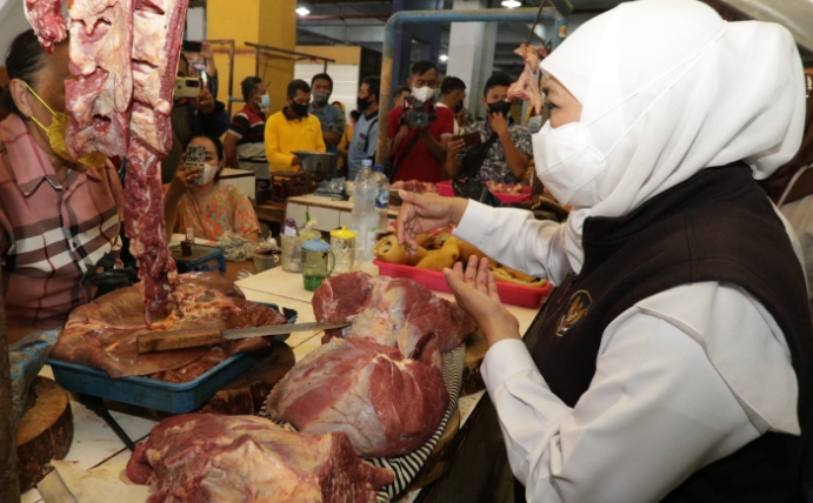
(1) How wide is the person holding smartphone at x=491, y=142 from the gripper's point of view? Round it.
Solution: 0.4 metres
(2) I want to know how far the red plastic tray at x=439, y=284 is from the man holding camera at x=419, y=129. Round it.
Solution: 1.9 metres
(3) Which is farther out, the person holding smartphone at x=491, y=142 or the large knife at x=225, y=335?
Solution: The person holding smartphone
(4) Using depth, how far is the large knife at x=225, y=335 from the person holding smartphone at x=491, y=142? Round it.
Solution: 2.6 metres
